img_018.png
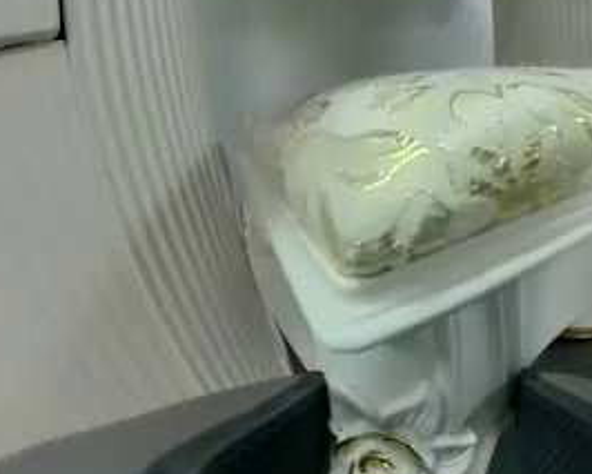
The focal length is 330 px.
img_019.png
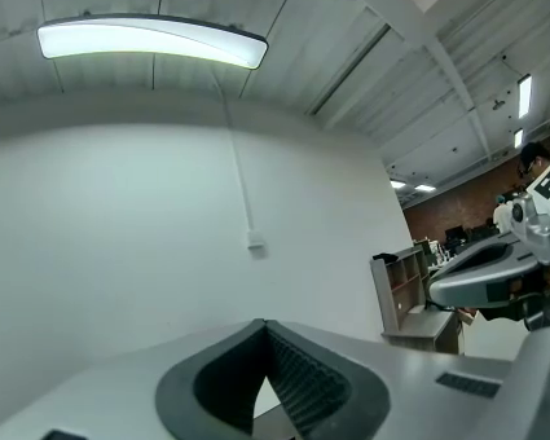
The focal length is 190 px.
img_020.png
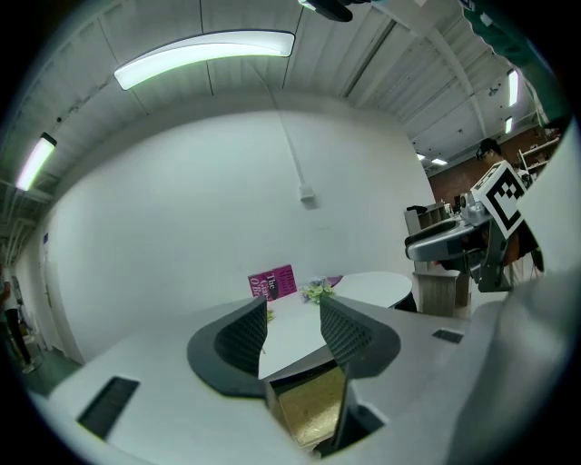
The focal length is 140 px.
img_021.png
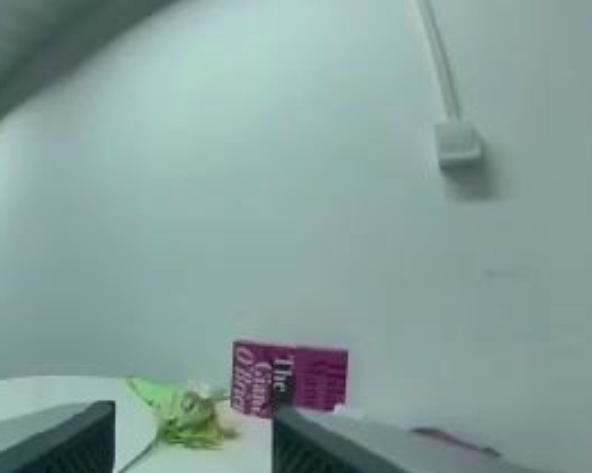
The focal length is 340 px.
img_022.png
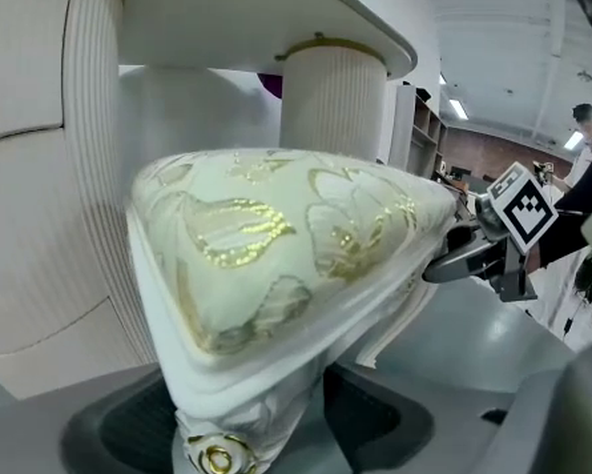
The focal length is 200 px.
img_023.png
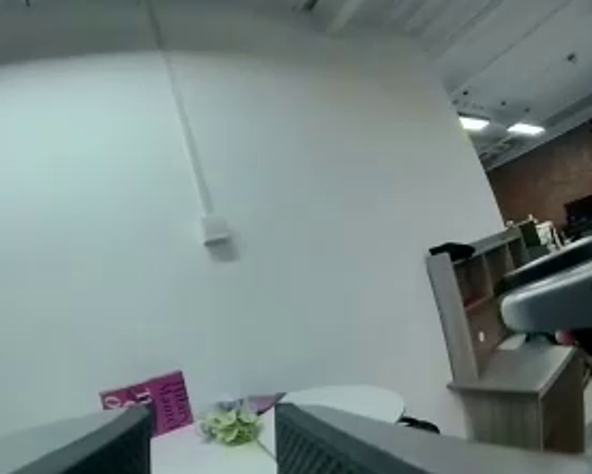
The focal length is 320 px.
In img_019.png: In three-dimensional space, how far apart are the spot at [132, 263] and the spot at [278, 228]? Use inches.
33 inches
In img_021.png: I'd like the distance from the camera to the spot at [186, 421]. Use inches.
21 inches
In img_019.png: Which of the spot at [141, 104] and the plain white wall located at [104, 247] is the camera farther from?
The spot at [141, 104]
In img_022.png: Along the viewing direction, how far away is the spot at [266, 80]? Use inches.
26 inches
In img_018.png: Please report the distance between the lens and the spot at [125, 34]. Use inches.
7 inches
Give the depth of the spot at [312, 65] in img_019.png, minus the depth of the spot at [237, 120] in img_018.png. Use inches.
29 inches
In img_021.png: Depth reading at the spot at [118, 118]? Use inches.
47 inches
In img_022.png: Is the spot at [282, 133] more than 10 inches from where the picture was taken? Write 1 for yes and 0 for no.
1
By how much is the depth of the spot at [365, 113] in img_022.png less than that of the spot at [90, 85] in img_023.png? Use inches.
22 inches
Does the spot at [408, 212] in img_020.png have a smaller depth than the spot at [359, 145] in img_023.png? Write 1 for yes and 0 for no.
1
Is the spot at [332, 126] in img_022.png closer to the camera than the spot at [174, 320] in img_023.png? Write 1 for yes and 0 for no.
1
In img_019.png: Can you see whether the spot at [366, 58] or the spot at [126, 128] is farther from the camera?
The spot at [366, 58]
